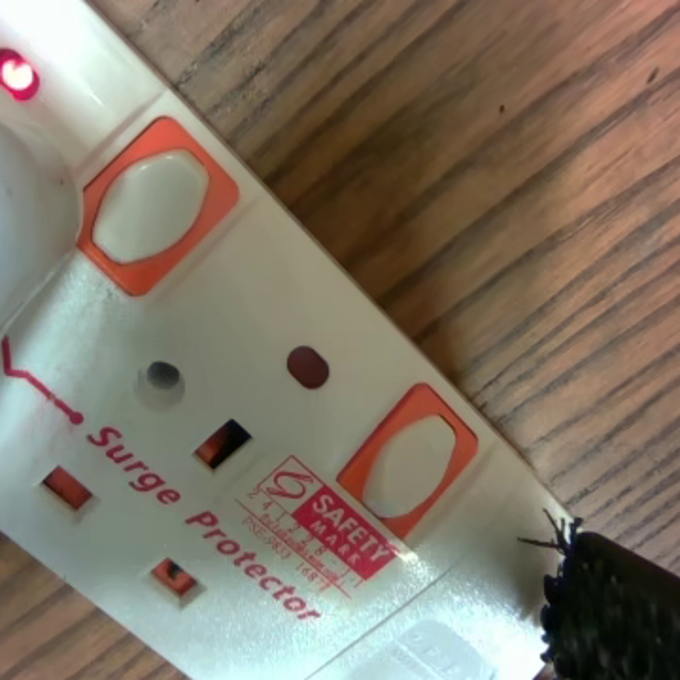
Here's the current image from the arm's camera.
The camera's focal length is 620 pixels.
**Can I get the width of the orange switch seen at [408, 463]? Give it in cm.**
2.0 cm, roughly.

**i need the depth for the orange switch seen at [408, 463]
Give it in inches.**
The depth is 3.7 in.

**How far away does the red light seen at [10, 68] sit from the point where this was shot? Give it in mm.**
It's 75 mm away.

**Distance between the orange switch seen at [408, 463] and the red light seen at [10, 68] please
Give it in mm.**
They're about 77 mm apart.

